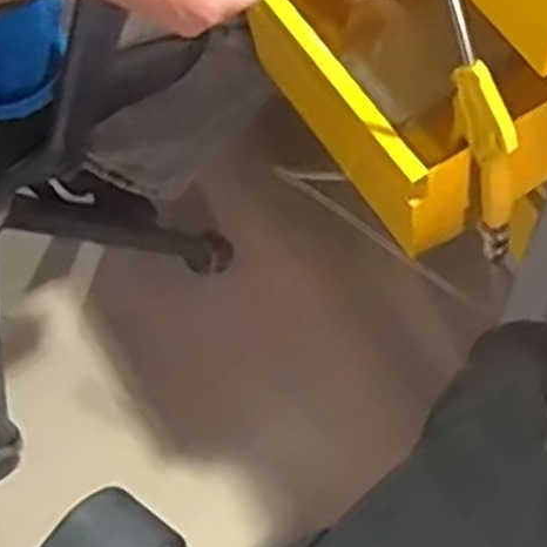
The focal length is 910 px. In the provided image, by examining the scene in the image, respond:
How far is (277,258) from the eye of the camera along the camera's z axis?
1.360 meters

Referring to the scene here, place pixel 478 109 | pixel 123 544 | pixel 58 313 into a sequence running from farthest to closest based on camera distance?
pixel 58 313 → pixel 478 109 → pixel 123 544

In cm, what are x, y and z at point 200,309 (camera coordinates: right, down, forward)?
(-10.8, 5.4, 135.5)

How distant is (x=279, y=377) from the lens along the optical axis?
4.566 ft

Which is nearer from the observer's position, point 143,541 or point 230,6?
point 143,541

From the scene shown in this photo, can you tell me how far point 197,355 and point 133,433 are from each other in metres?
0.170

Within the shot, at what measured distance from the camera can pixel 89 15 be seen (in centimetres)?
74.5

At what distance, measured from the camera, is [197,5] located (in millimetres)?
663

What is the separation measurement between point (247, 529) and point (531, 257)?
56.0cm

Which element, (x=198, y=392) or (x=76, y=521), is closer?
(x=76, y=521)

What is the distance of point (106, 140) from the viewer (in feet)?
3.524

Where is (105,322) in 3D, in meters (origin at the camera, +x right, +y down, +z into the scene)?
(-0.241, 0.071, 1.324)

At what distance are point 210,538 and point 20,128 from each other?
616 mm

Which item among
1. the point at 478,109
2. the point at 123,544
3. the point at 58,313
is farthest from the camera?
the point at 58,313

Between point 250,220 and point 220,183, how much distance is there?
7.2 centimetres

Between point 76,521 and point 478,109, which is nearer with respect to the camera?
point 76,521

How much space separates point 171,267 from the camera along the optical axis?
132.7 cm

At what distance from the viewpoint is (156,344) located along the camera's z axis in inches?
53.15

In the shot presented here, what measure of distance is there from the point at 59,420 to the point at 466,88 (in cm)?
80.4

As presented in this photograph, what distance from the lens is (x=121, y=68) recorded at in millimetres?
810

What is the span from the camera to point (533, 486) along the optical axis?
61.8cm

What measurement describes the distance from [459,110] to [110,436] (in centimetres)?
76.9

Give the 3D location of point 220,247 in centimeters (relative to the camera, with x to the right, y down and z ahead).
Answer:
(-7.3, -3.6, 126.8)
